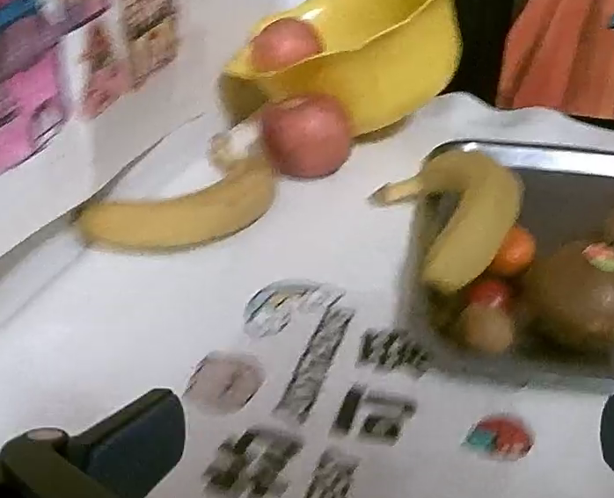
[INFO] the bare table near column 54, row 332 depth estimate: 12 in
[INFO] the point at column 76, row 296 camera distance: 13 in
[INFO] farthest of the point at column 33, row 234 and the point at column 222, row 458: the point at column 33, row 234
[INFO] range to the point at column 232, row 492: 9 in
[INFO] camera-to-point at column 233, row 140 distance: 22 in
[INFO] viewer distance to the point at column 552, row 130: 24 in
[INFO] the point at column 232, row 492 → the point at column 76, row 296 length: 6 in
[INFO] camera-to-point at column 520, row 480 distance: 9 in
